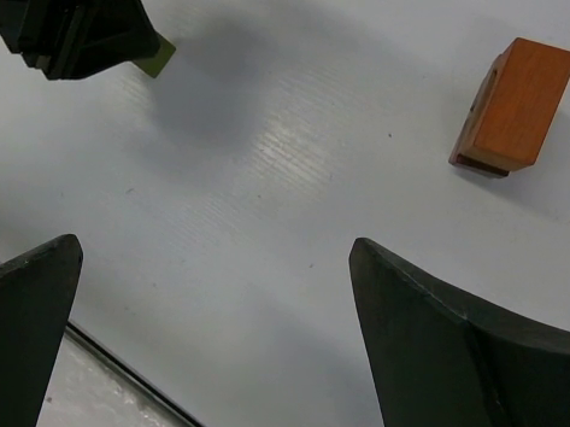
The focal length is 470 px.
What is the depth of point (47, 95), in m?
0.383
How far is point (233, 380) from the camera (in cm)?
32.8
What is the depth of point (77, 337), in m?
0.359
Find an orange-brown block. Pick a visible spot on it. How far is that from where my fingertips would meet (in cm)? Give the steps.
Where the fingertips would meet: pixel (212, 248), depth ≈ 14.9 cm
Orange-brown block: pixel (507, 123), depth ≈ 23.4 cm
Forward = object depth - fingertip depth = 23.4 - 14.9 = 8.5 cm
Right of the fingertips ≈ 14.4 cm
Down from the fingertips ≈ -5.1 cm
Total distance = √(forward² + right² + down²) = √(8.5² + 14.4² + (-5.1)²) = 17.5 cm
